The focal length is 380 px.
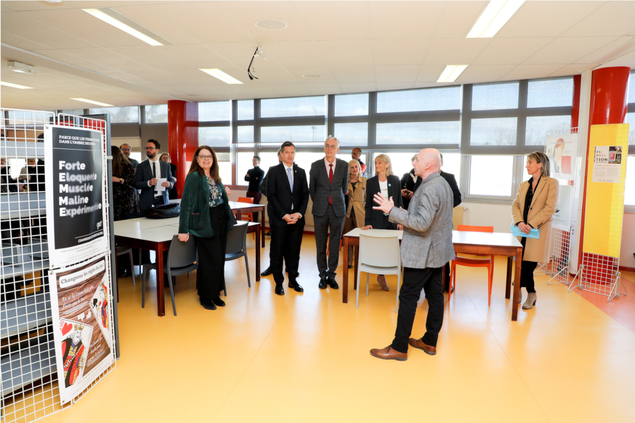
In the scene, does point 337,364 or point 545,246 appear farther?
point 545,246

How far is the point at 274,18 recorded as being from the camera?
4.04 meters

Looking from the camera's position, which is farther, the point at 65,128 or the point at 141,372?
the point at 141,372

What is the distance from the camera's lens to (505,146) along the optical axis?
6863 mm

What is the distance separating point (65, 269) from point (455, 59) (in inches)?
207

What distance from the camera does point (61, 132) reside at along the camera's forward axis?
214 centimetres

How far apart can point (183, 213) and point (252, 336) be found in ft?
4.40

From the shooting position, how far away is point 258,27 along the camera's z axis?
429cm

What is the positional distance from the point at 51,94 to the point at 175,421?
364 inches

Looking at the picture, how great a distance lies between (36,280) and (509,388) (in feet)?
12.3

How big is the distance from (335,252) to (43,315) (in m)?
2.98

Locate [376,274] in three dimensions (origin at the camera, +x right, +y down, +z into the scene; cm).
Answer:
(85, 91, 540)

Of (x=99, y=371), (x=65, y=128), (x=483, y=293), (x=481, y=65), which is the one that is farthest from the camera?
(x=481, y=65)

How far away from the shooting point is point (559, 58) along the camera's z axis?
514 centimetres

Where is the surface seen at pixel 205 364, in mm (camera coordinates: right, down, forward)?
(-849, 1157, 2840)

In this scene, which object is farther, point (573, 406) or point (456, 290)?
point (456, 290)

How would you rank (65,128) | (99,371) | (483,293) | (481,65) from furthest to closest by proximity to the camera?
(481,65)
(483,293)
(99,371)
(65,128)

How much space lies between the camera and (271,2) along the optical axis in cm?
364

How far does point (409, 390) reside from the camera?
2.55m

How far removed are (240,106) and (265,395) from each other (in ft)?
25.6

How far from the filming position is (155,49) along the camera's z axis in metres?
5.17

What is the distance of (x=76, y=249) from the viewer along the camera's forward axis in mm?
2277

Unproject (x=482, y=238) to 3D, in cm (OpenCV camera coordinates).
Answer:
(179, 29, 408)
